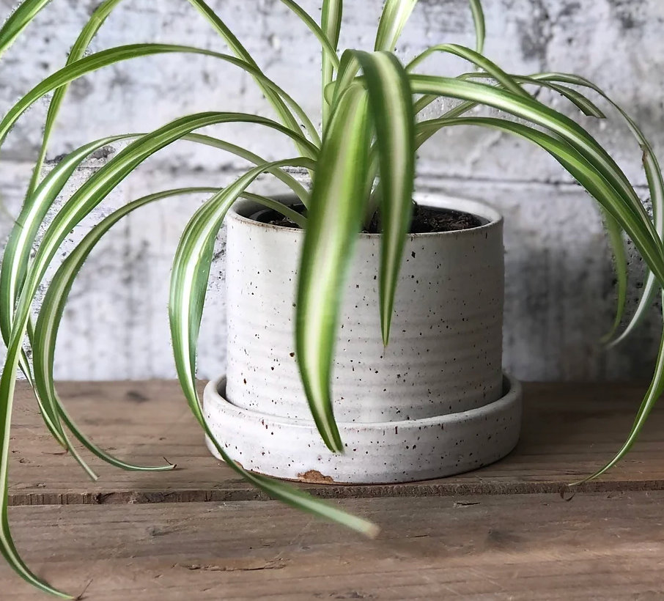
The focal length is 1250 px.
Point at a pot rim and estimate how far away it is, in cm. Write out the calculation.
Position in the image: (422, 198)
Edge pixels: (229, 214), (501, 216)
Size in pixels = sqrt((501 - 229)^2 + (216 - 214)^2) = 272 px
Actual size ≈ 14.1 cm
Distance = focal length * actual size / size in pixels = 1250 * 14.1 / 272 = 64.8 cm
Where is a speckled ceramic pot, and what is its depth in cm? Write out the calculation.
Position in the image: (363, 369)
Edge pixels: (227, 358), (500, 327)
Size in pixels = sqrt((500 - 227)^2 + (358 - 327)^2) = 275 px
Actual size ≈ 13.1 cm
Distance = focal length * actual size / size in pixels = 1250 * 13.1 / 275 = 59.5 cm
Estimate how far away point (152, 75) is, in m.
0.732
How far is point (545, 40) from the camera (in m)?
0.735
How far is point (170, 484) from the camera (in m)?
0.602
